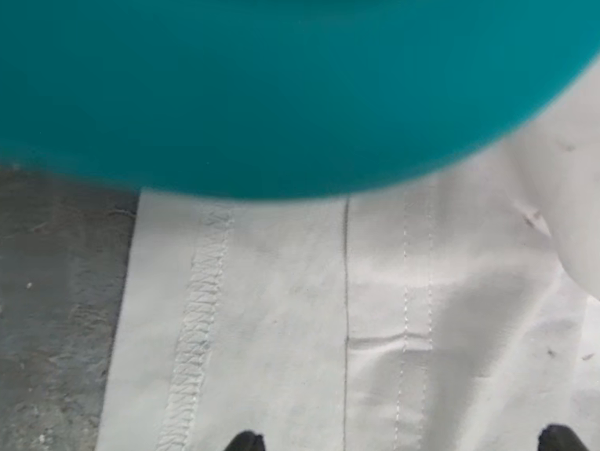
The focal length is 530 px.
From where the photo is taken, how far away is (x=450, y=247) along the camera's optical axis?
6.00 inches

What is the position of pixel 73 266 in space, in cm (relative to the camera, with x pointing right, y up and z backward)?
(-5.4, -0.9, -14.6)

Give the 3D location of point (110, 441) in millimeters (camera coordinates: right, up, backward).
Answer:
(-47, -52, -156)

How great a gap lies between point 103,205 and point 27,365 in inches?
1.65

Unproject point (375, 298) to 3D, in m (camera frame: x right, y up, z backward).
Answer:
(0.023, -0.019, -0.154)

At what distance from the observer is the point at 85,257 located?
14.6 centimetres

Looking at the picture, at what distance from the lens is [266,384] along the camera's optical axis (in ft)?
0.51

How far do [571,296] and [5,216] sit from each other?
158 mm

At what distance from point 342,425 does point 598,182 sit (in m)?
0.10

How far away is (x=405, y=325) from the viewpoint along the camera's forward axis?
156mm

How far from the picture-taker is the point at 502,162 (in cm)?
14.8

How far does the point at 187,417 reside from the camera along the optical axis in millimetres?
157

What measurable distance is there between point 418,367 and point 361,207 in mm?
50

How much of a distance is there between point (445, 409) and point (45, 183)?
0.12 metres

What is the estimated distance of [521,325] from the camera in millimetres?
160

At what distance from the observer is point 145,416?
0.511 ft

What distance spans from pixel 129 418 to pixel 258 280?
0.154 feet

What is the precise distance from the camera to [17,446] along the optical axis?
0.15 metres
